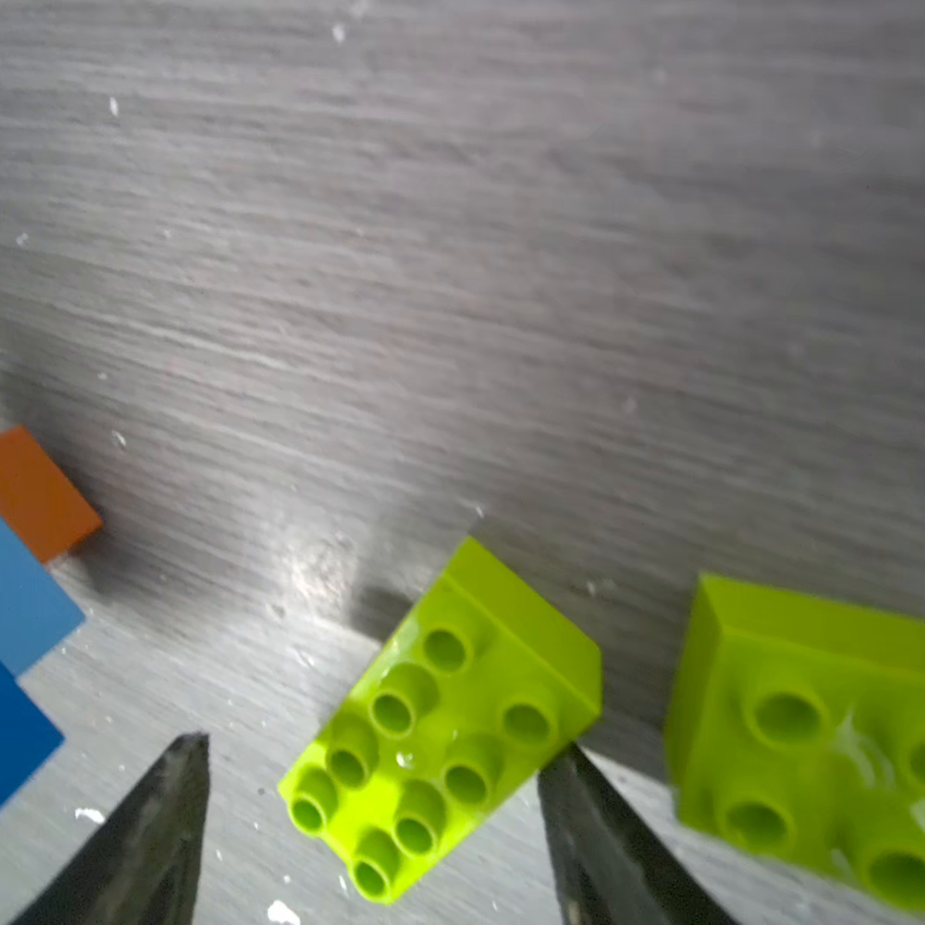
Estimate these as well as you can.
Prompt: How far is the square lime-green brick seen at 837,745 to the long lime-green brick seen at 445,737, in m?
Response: Close to 0.056m.

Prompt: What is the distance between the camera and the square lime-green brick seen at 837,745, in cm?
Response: Its depth is about 6.9cm.

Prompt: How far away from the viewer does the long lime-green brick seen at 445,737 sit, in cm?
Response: The long lime-green brick seen at 445,737 sits about 9.1cm away.

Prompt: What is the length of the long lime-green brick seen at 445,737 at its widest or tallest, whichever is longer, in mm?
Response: 65mm, roughly.

